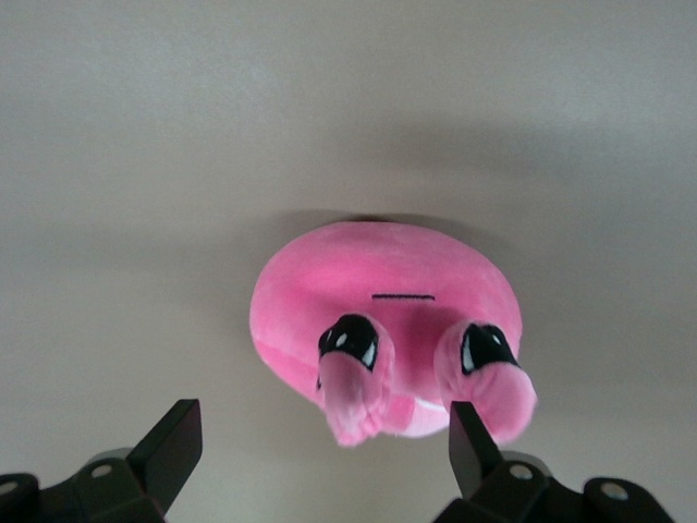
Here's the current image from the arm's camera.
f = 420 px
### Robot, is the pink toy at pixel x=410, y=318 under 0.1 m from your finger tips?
Yes

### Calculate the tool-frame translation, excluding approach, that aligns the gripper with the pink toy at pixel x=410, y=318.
0.042 m right, then 0.028 m up

